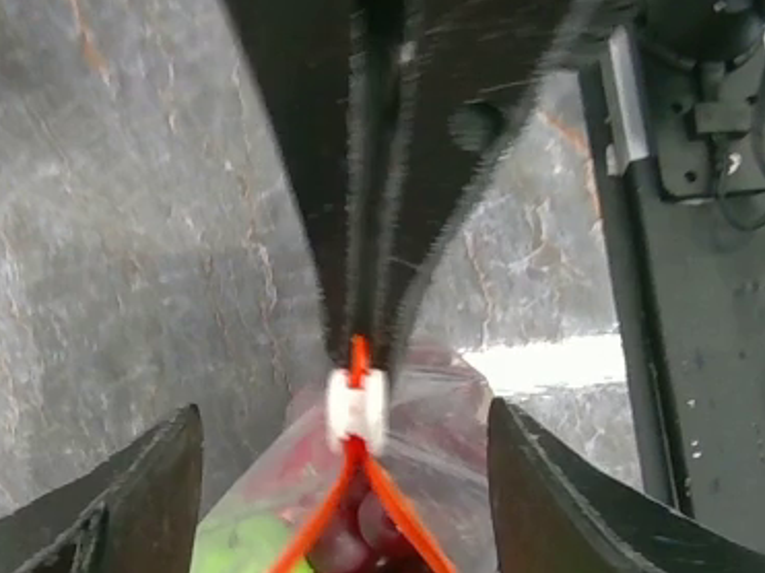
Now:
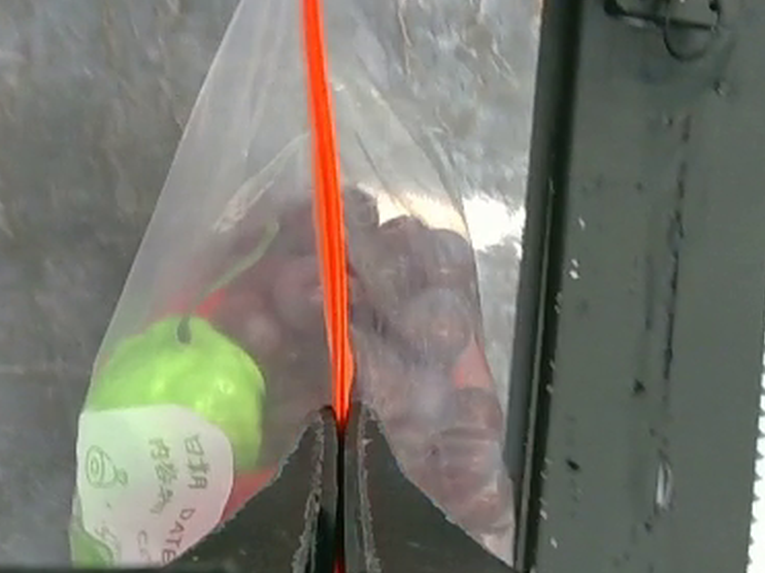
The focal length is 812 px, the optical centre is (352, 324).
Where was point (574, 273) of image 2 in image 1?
[696, 453]
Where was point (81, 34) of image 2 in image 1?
[201, 336]
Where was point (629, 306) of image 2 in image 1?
[764, 474]
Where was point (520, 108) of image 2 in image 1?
[601, 306]
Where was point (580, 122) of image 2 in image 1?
[664, 307]
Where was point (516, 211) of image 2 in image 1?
[622, 405]
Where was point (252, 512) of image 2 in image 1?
on the gripper
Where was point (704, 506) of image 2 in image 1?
out of view
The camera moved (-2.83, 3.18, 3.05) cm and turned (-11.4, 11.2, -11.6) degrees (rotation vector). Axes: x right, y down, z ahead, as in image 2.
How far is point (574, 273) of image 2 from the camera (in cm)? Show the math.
Same point in image 1: (696, 453)
Lens distortion: small
With the camera's turn undone = (696, 453) rotated by (11.4, -11.2, 11.6) degrees = (503, 334)
Shift in x = 503 - 574 = -71 px
Pixels from centre = 503 - 352 = 151 px
Depth = (focal length × move right - pixels from centre × move ahead) / shift = (812 × (-2.83) - 151 × 3.05) / (-71) = (-2297.96 - 460.55) / (-71) = -2758.51 / (-71) = 38.9 cm
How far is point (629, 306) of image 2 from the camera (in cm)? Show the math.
Same point in image 1: (764, 474)
Lens distortion: small
With the camera's turn undone = (764, 474) rotated by (11.4, -11.2, 11.6) degrees = (555, 364)
Shift in x = 555 - 629 = -74 px
Pixels from centre = 555 - 352 = 203 px
Depth = (focal length × move right - pixels from centre × move ahead) / shift = (812 × (-2.83) - 203 × 3.05) / (-74) = (-2297.96 - 619.15) / (-74) = -2917.11 / (-74) = 39.4 cm
